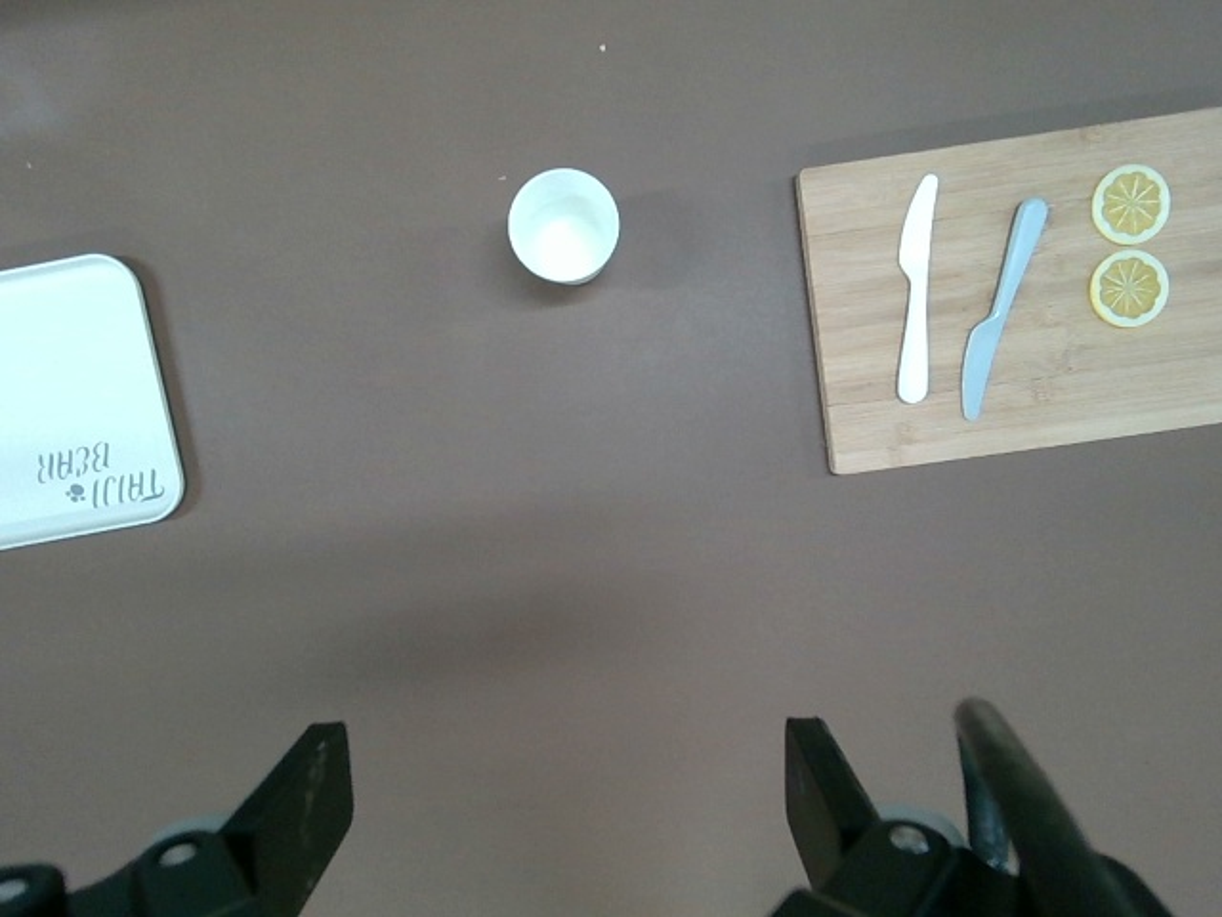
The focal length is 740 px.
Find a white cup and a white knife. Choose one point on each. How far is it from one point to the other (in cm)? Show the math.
White cup: pixel (562, 214), depth ~ 56.7 cm
White knife: pixel (919, 224), depth ~ 56.1 cm
Offset in the image plane ~ 27.3 cm
Depth offset = 56.7 - 56.1 = 0.6 cm
Total distance = sqrt(offset in the image plane**2 + depth offset**2) = sqrt(27.3**2 + 0.6**2) = 27.3 cm
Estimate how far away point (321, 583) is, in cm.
61.2
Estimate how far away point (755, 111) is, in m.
0.574
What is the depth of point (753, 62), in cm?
57.1
